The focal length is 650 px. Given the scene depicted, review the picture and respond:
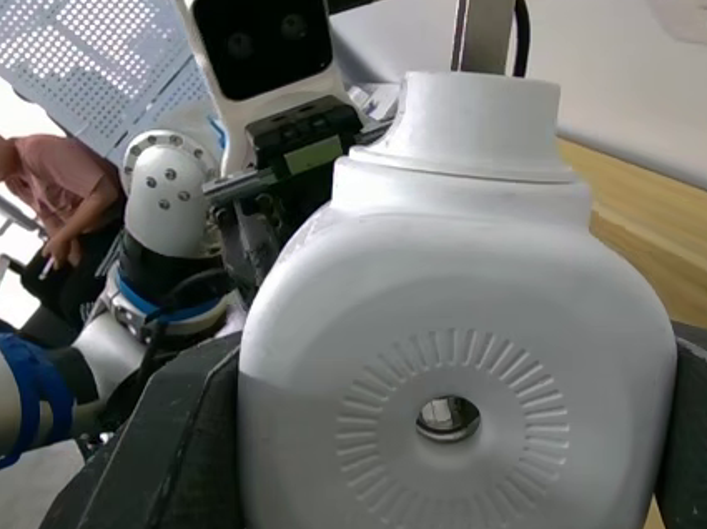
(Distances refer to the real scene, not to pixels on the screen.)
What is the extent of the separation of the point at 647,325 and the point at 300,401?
0.147 feet

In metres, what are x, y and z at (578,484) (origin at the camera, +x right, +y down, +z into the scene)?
(0.029, 0.029, 0.083)

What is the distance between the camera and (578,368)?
79 mm

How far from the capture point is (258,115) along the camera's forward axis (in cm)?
22.3

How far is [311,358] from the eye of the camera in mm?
81

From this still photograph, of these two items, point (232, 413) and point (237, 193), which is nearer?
point (232, 413)

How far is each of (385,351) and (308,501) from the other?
23mm

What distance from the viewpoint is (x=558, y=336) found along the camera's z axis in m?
0.08

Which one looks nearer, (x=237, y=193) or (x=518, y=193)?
(x=518, y=193)

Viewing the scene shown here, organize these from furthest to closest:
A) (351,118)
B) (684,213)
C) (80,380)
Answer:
1. (684,213)
2. (80,380)
3. (351,118)

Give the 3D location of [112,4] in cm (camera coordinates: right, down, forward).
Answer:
(-52.8, -57.1, 145.1)

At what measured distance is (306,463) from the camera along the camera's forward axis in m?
0.08

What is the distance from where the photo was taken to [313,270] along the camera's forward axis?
0.08 meters

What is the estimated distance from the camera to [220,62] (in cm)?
20.9

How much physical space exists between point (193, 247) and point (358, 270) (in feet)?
0.90

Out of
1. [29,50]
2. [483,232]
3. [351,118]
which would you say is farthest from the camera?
[29,50]

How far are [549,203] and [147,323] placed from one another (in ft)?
1.03

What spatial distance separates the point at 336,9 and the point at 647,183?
37.3 centimetres

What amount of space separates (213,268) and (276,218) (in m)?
0.15

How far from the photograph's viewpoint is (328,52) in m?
0.22

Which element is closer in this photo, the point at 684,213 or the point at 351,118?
the point at 351,118

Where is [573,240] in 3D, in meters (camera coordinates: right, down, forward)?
(0.027, -0.003, 0.080)

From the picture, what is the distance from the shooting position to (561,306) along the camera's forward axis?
7.8cm
